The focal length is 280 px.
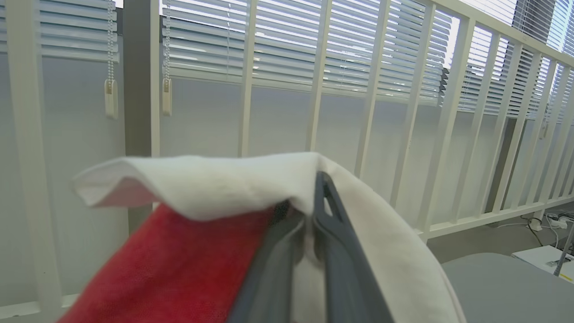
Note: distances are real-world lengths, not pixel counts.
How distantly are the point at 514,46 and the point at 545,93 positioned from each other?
17.31 inches

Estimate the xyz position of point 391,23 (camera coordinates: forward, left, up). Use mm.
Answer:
(810, -313, 413)

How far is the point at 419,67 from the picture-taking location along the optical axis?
88.2 centimetres

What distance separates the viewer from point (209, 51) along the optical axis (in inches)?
25.68

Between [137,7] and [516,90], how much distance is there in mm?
1504

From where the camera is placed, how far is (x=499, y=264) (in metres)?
0.671

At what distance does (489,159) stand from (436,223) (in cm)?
42.3

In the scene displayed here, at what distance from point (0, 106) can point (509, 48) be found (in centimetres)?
163.0

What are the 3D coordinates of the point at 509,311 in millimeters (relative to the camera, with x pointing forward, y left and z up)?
(501, -423, -287)

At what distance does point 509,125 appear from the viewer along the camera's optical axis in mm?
1290

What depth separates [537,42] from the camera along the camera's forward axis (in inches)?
44.53

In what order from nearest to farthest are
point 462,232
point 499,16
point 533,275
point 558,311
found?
point 558,311
point 533,275
point 499,16
point 462,232

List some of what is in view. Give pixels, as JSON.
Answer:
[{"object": "clothing", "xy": [162, 285]}]

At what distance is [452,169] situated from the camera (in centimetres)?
117.3

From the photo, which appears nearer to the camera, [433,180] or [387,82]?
[387,82]

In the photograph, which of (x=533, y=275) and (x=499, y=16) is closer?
(x=533, y=275)

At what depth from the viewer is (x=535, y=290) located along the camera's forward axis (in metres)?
0.584

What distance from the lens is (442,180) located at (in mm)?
1160
